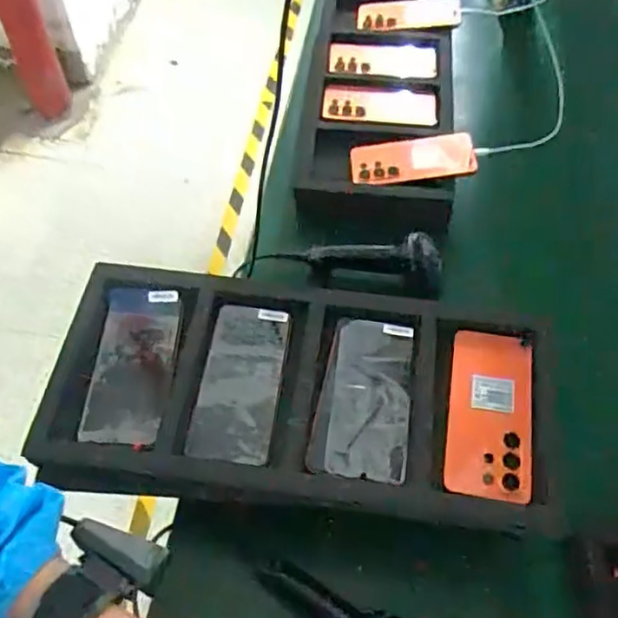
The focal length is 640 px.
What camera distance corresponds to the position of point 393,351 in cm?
64.8

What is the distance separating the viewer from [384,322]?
66.1cm

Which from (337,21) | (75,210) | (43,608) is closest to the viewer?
(43,608)

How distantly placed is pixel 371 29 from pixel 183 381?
76.2 centimetres

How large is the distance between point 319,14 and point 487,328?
0.669 meters

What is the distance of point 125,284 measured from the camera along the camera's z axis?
673mm

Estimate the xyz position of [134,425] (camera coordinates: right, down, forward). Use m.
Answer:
(-0.166, 0.111, 0.605)

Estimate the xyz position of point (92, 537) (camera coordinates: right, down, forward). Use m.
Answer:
(-0.153, 0.162, 0.452)

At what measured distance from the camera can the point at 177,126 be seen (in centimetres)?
202.3

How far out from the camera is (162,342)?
0.653 m

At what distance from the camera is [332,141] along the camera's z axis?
3.100 ft

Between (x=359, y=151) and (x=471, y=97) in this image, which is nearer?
(x=359, y=151)

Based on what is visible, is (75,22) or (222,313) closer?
(222,313)

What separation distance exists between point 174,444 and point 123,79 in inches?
72.35

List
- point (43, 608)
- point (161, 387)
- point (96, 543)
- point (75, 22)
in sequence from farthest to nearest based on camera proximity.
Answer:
point (75, 22), point (161, 387), point (96, 543), point (43, 608)

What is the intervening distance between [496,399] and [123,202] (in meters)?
1.530

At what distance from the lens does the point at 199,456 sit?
586 millimetres

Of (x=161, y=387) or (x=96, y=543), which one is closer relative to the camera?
(x=96, y=543)

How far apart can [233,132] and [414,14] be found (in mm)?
1059

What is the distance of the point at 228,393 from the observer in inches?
24.53

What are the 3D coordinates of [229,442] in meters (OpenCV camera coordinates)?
(-0.074, 0.125, 0.596)

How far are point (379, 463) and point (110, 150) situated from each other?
5.328 feet

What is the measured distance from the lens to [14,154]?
1.909m
